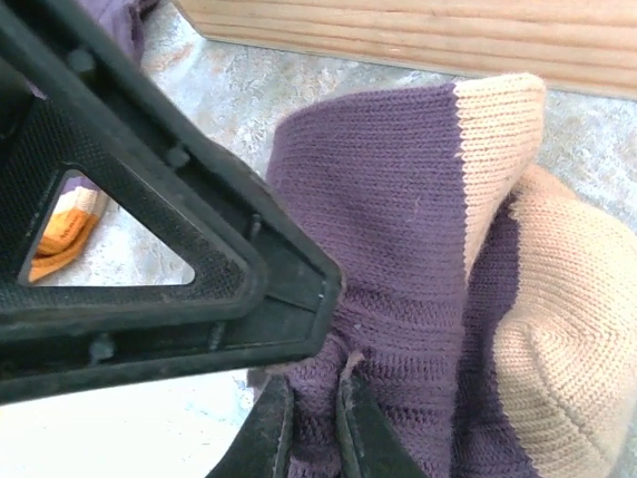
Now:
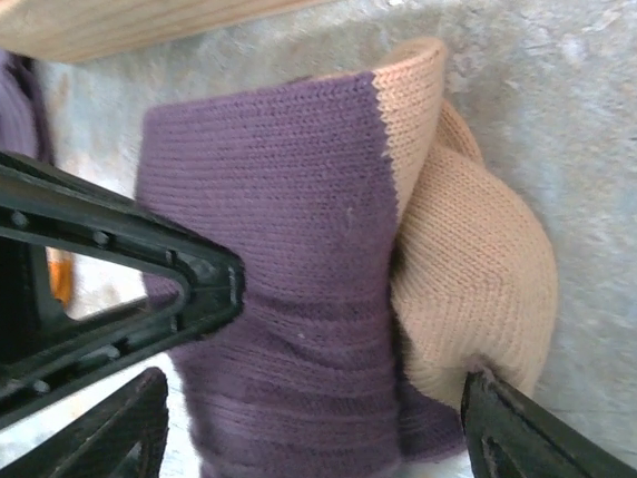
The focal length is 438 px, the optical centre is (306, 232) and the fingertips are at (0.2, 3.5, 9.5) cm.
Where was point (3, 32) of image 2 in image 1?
out of view
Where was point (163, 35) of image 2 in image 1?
[365, 50]
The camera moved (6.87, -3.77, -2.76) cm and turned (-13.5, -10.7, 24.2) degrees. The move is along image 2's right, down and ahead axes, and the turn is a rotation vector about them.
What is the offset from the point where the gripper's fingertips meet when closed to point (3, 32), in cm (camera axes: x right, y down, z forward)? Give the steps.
Same point in image 1: out of view, so can't triangulate
Depth by eye ≈ 18.7 cm
Right of the camera ≈ -13.1 cm
Down from the camera ≈ -8.7 cm
From the fingertips = (right, down, depth) - fingertips = (-13.1, -8.7, 18.7) - (0.2, 3.5, 9.5) = (-13.3, -12.2, 9.2) cm
Would closing now pinch that exact spot? no
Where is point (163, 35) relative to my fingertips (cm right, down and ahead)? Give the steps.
Same point in image 1: (365, 50)
Lens distortion: small
With the camera's turn undone = (365, 50) rotated by (13.5, 10.7, -24.2) degrees = (344, -121)
Parallax in x = 344 - 163 = 181 px
Pixels from centre = 344 - 306 = 38 px
Depth = (focal length * move right - pixels from centre * move ahead) / parallax = (438 * 6.87 - 38 * (-2.76)) / 181 = (3009.06 - (-104.88)) / 181 = 3113.94 / 181 = 17.2 cm
Right of the camera = (x - centre x) * depth / focal length = (163 - 306) * 17.2 / 438 = -5.6 cm
Down from the camera = (y - centre y) * depth / focal length = (35 - 232) * 17.2 / 438 = -7.7 cm
From the fingertips = (right, down, depth) - fingertips = (-5.6, -7.7, 17.2) - (0.2, 3.5, 9.5) = (-5.8, -11.2, 7.7) cm
Would closing now pinch that exact spot? no
